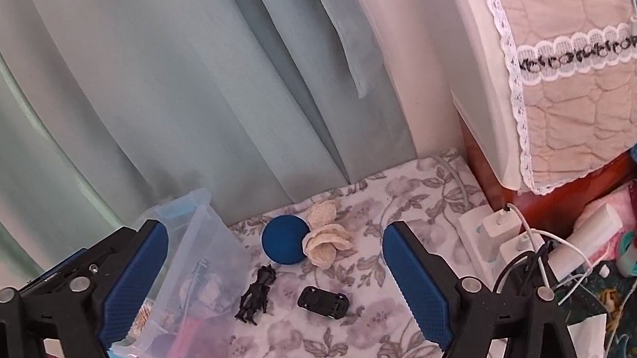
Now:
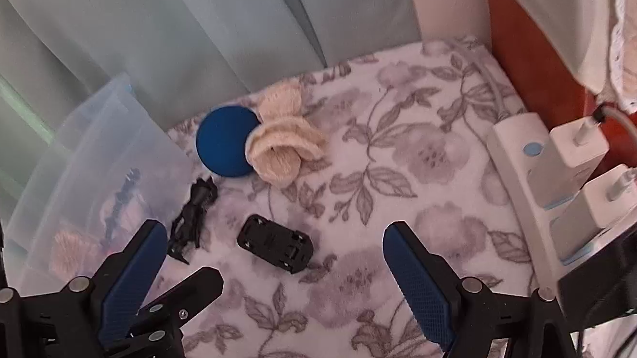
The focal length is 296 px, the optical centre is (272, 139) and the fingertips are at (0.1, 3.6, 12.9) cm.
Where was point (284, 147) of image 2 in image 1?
[327, 243]
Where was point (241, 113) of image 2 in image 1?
[295, 221]
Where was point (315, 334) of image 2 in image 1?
[354, 354]
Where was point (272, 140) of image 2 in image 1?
[321, 239]
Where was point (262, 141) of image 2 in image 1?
[315, 240]
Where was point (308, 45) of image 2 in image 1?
[338, 170]
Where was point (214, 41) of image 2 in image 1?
[272, 169]
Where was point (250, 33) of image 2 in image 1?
[298, 164]
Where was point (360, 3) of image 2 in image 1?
[373, 141]
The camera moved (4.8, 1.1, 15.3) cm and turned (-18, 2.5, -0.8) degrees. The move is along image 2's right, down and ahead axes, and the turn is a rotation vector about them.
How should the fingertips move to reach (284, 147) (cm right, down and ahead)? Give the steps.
Match in image 1: (327, 243)
Lens distortion: too large to triangulate
Estimated depth ≈ 29.3 cm
Right of the camera = (x − centre x) × depth / focal length = (284 − 272) × 29.3 / 296 = 1.2 cm
Down from the camera = (y − centre y) × depth / focal length = (147 − 139) × 29.3 / 296 = 0.8 cm
Offset = (right, down, depth) − fingertips = (1.2, 0.8, 29.3) − (0.1, 3.6, 12.9) = (1.1, -2.8, 16.4) cm
Would the fingertips close on that exact spot? no
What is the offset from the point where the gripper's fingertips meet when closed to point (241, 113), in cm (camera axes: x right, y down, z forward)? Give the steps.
Match in image 1: (295, 221)
Lens distortion: small
With the camera's turn undone = (295, 221) rotated by (18, -2.5, 0.8) degrees = (281, 126)
Shift in x = 281 − 241 = 40 px
Pixels from centre = 281 − 272 = 9 px
Depth = (focal length × move right − pixels from centre × move ahead) / shift = (296 × 4.8 − 9 × 15.3) / 40 = (1420.8 − 137.7) / 40 = 1283.1 / 40 = 32.1 cm
Right of the camera = (x − centre x) × depth / focal length = (241 − 272) × 32.1 / 296 = -3.4 cm
Down from the camera = (y − centre y) × depth / focal length = (113 − 139) × 32.1 / 296 = -2.8 cm
Offset = (right, down, depth) − fingertips = (-3.4, -2.8, 32.1) − (0.1, 3.6, 12.9) = (-3.5, -6.4, 19.2) cm
Would the fingertips close on that exact spot? no
